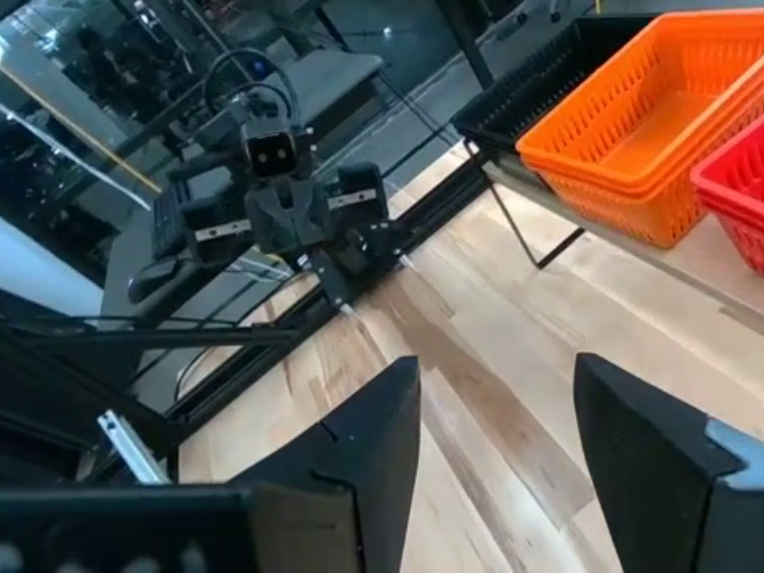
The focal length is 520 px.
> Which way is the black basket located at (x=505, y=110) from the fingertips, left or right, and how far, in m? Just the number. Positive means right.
0.04
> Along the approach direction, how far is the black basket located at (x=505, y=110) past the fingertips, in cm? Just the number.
40
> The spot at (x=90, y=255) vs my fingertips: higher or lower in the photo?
higher
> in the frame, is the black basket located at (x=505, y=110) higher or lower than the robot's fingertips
higher
